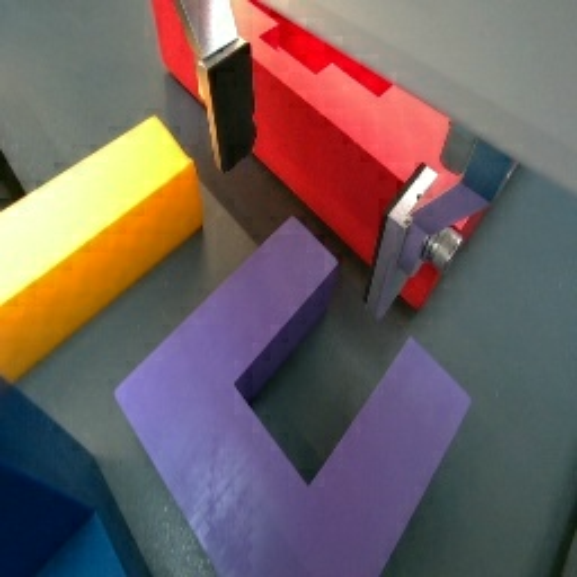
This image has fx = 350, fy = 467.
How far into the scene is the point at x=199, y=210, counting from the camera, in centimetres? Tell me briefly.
It's 19.8 centimetres away.

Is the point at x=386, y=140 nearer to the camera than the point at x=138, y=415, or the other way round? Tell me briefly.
The closer one is the point at x=138, y=415.

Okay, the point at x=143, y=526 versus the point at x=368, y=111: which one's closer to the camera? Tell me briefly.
Looks like the point at x=143, y=526.

